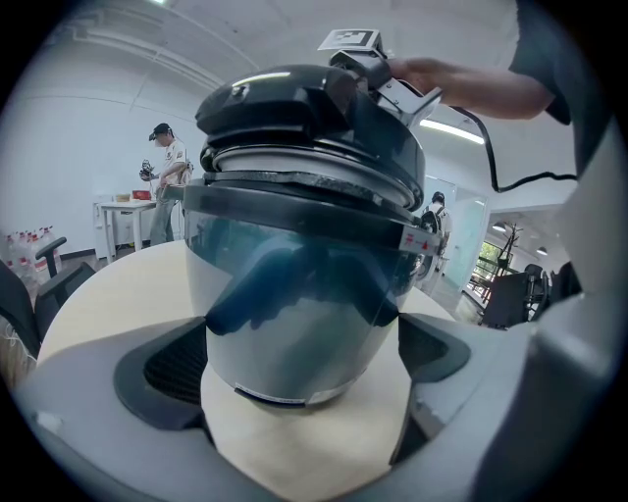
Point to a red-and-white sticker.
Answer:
(422, 239)

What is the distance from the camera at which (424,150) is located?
259.1 cm

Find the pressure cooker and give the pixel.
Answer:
[293,314]

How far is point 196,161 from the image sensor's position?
2058mm

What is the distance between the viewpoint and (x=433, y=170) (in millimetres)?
2602
